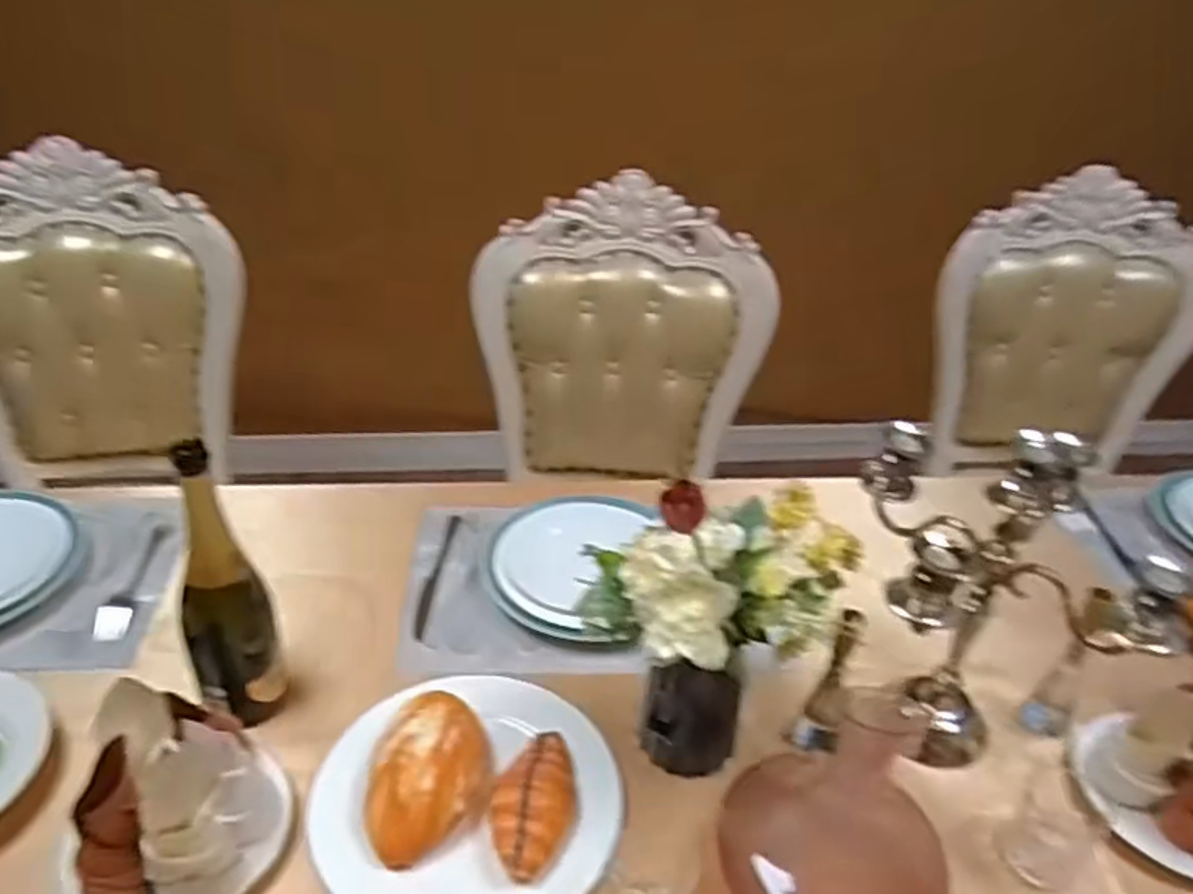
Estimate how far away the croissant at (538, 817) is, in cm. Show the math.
Edges: (534, 737), (534, 882)
True size ≈ 13.4 cm
Size in pixels = 882 - 737 = 145 px
Focal length ≈ 900 px
Distance from the camera = focal length × true size / size in pixels = 900 × 13.4 / 145 = 83.2 cm
